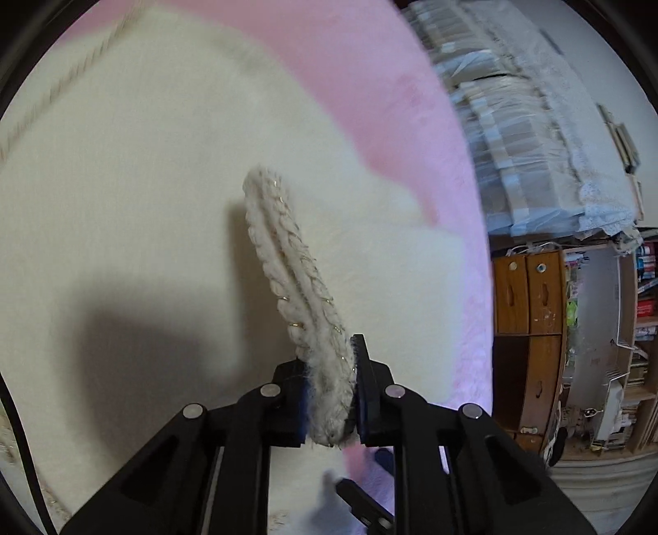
### Who's farther from the camera here, the spot at pixel 262,223 or the spot at pixel 216,231?
1: the spot at pixel 262,223
2: the spot at pixel 216,231
2

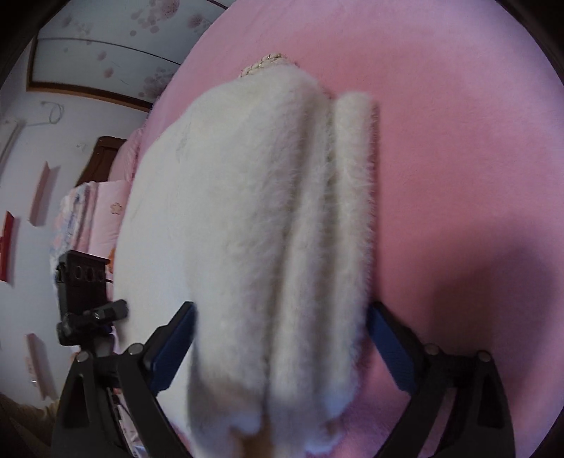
### Who's farther from the camera here, the spot at pixel 126,189 or the spot at pixel 339,295?
1: the spot at pixel 339,295
2: the spot at pixel 126,189
2

